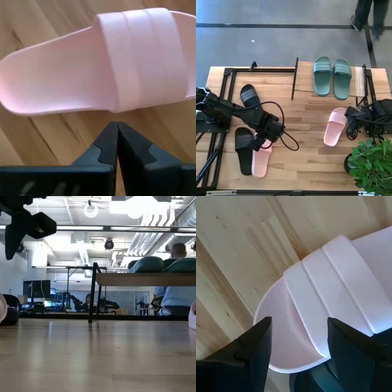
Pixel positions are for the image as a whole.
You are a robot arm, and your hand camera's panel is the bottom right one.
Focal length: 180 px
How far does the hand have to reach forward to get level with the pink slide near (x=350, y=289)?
I'd say 41 mm.

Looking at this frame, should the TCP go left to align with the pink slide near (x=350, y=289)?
No

